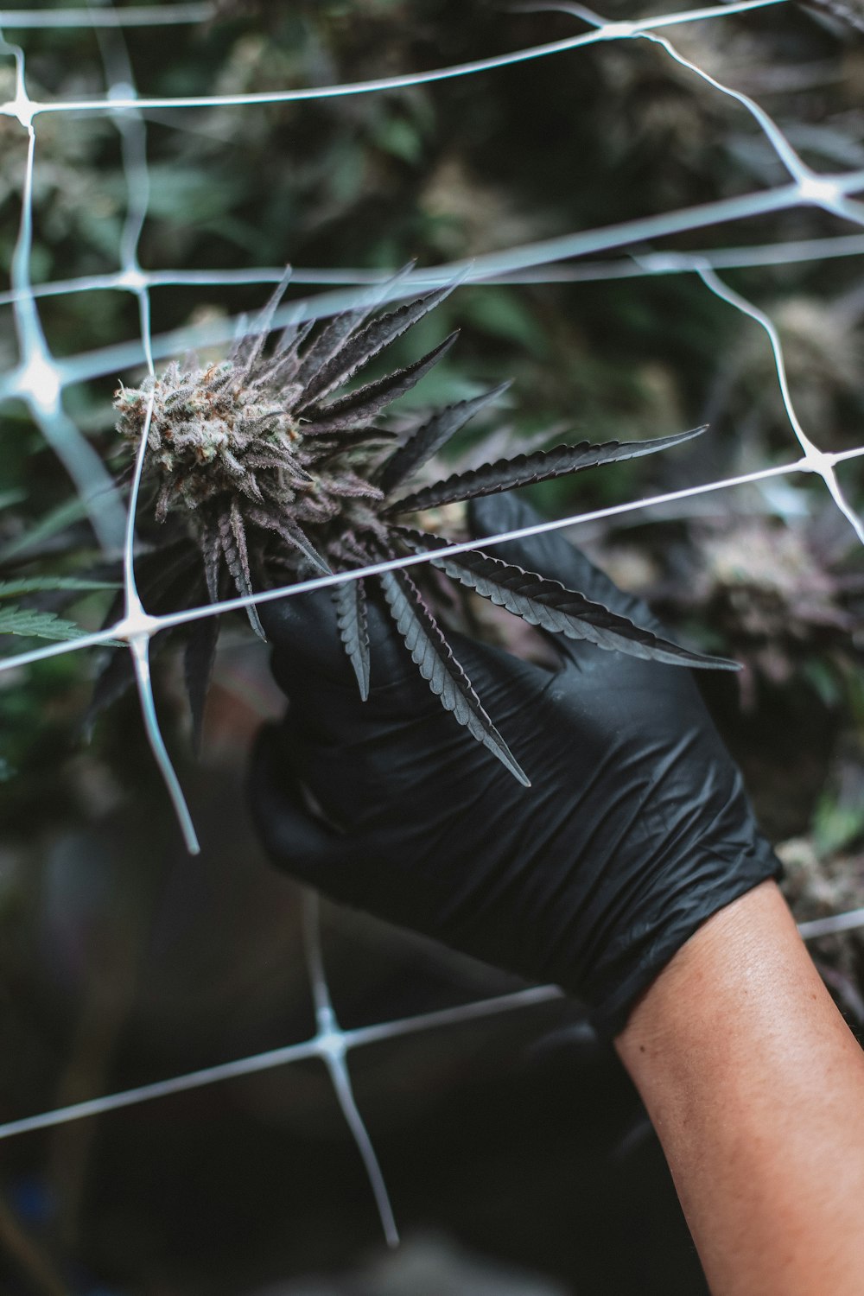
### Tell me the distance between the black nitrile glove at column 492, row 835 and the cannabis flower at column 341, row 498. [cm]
11.3 cm.

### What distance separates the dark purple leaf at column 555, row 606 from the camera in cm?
27.9 cm.

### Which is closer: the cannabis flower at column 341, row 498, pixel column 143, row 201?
The cannabis flower at column 341, row 498.

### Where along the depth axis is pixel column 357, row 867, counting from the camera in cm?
33.6 cm.

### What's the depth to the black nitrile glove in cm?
32.2 cm.

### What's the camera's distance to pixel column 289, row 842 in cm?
34.8 cm.

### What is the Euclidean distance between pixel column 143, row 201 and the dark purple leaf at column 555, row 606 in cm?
30.8 cm.

